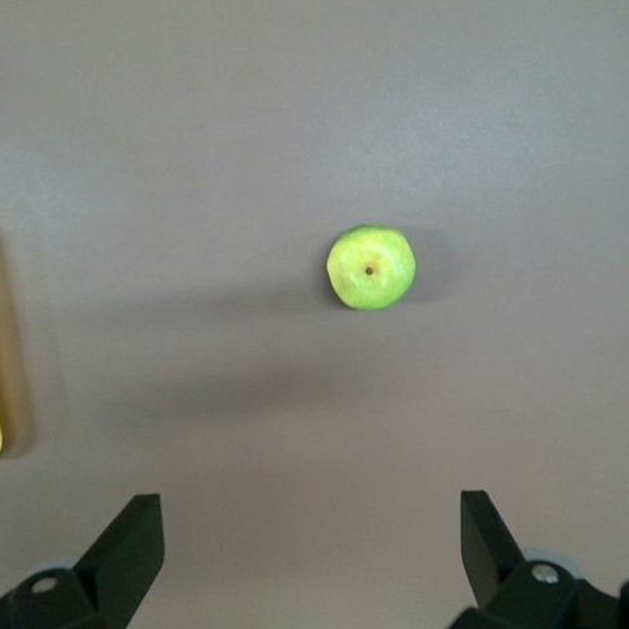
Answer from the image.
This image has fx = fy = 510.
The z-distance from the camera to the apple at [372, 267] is 43.4 centimeters.
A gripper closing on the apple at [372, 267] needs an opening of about 7.6 centimeters.
